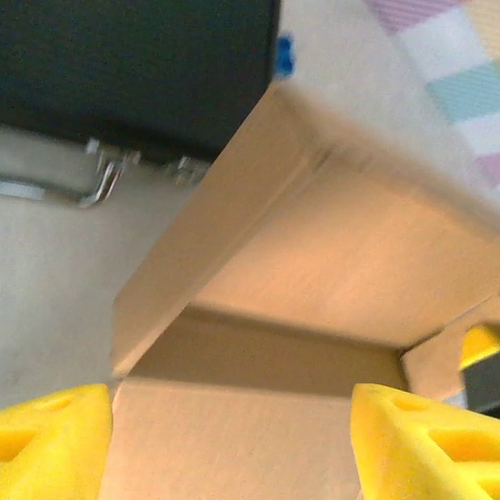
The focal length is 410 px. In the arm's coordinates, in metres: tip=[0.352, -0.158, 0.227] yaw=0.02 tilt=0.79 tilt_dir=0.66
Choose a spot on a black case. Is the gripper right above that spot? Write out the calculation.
Black case: at (90, 63)
Where the gripper would land: (18, 305)
Offset right in the picture ≈ 0.022 m
Offset up in the picture ≈ 0.133 m
Picture right, in the arm's axes = (cos(yaw), sin(yaw)) = (cos(0.02), sin(0.02)) = (1.000, 0.020)
Picture up, in the arm's axes = (-sin(yaw), cos(yaw)) = (-0.020, 1.000)
Move = offset right * picture right + offset up * picture up = 0.022 * (1.000, 0.020) + 0.133 * (-0.020, 1.000) = (0.019, 0.133) m
New position = tip + move = (0.352, -0.158) + (0.019, 0.133) = (0.371, -0.025) m
Length of the move = sqrt(0.019^2 + 0.133^2) = 0.134 m
Lined up (within 0.02 m)? 0.134 >= 0.02, so no
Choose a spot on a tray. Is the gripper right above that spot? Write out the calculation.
Tray: at (318, 271)
Where the gripper would land: (18, 305)
Offset right in the picture ≈ 0.148 m
Offset up in the picture ≈ 0.020 m
Picture right, in the arm's axes = (cos(yaw), sin(yaw)) = (cos(0.02), sin(0.02)) = (1.000, 0.020)
Picture up, in the arm's axes = (-sin(yaw), cos(yaw)) = (-0.020, 1.000)
Move = offset right * picture right + offset up * picture up = 0.148 * (1.000, 0.020) + 0.020 * (-0.020, 1.000) = (0.148, 0.023) m
New position = tip + move = (0.352, -0.158) + (0.148, 0.023) = (0.500, -0.135) m
Length of the move = sqrt(0.148^2 + 0.023^2) = 0.150 m
Lined up (within 0.02 m)? 0.150 >= 0.02, so no
